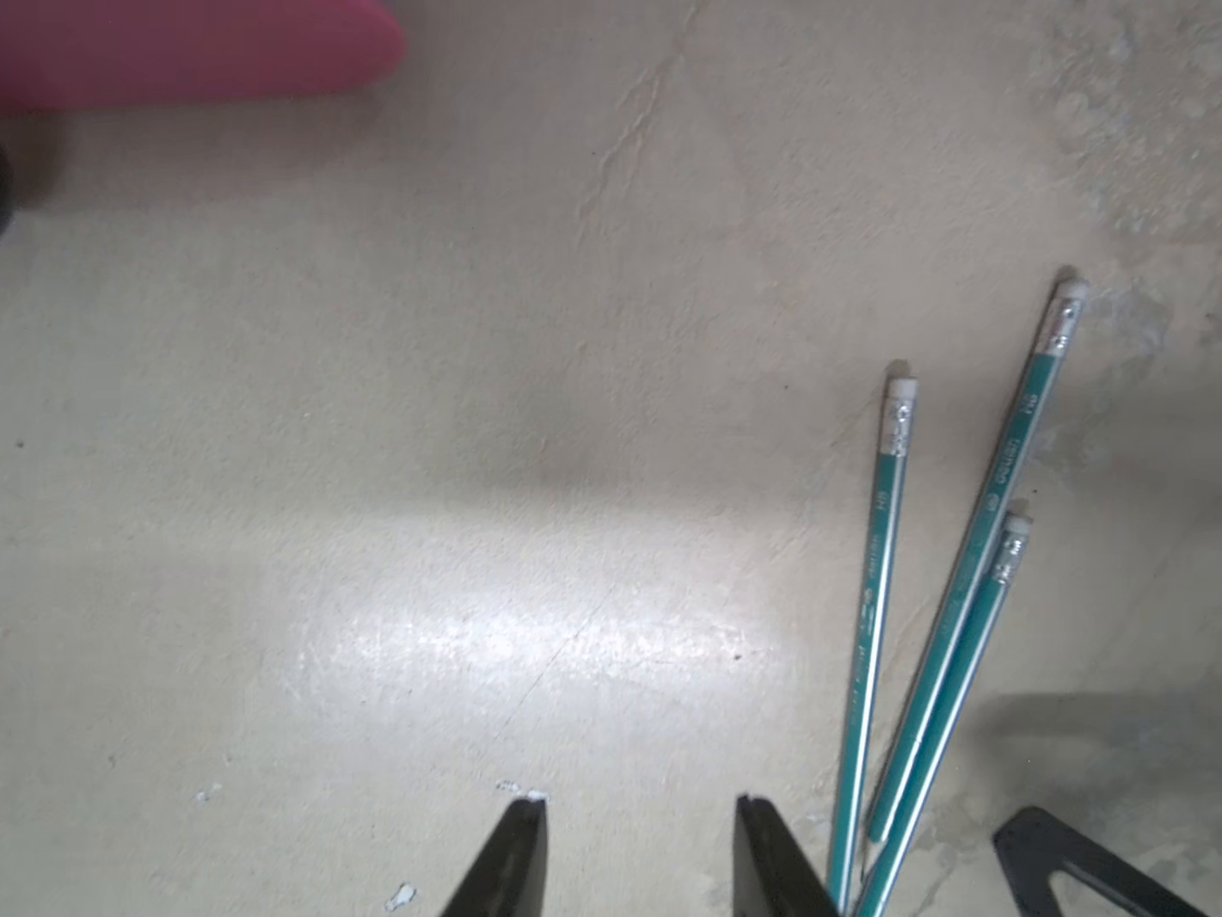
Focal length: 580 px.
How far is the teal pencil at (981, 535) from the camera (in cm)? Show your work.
Physical size ≈ 16.7 cm
Opposite edges: (870, 839), (1075, 279)
Size in the image = √((1075 − 870)² + (839 − 279)²) = 596 px
Depth = focal length × physical size ÷ size in the image = 580 × 16.7 ÷ 596 = 16.3 cm
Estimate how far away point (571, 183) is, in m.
0.131
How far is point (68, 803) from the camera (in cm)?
15.2
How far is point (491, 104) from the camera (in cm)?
12.6
